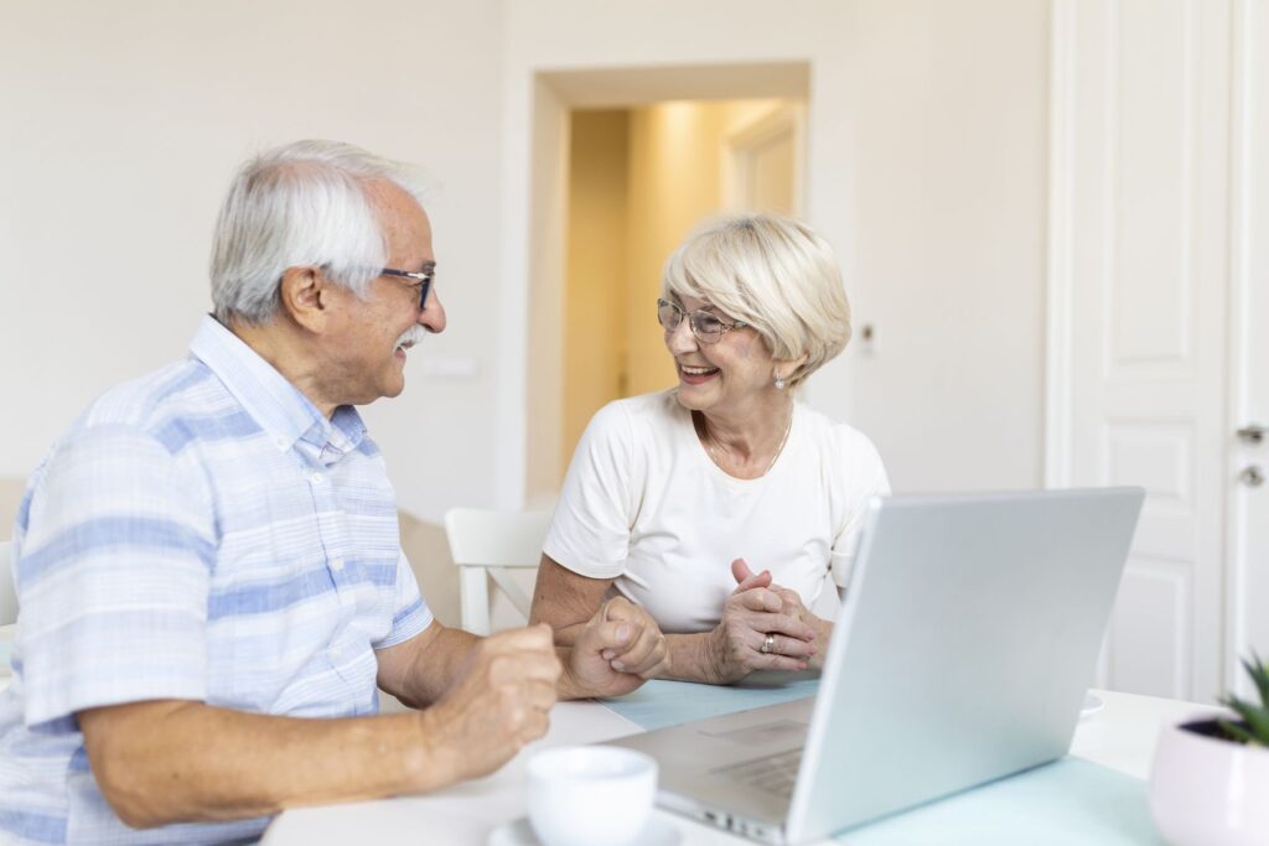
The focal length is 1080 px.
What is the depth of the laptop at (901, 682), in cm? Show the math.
Opposite edges: (615, 743), (1120, 575)
Physical size ≈ 37.9 cm
Size in pixels = sqrt((1120 - 615)^2 + (743 - 575)^2) = 532 px
Distance = focal length * physical size / size in pixels = 1080 * 37.9 / 532 = 76.9 cm
